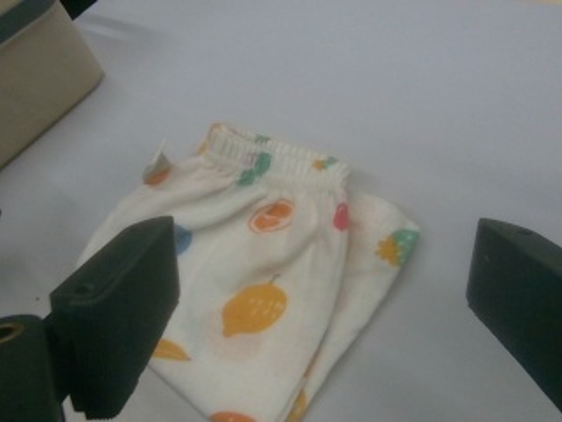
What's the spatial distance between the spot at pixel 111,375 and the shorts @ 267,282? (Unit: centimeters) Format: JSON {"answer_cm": 13.0}
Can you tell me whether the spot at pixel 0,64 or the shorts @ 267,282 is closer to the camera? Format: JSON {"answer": "shorts @ 267,282"}
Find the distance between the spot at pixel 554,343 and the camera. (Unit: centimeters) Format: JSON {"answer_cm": 6.9}
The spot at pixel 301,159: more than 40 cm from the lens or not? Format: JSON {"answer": false}
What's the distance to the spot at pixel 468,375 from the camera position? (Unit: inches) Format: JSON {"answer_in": 6.2}
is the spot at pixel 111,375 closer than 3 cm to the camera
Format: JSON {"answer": false}
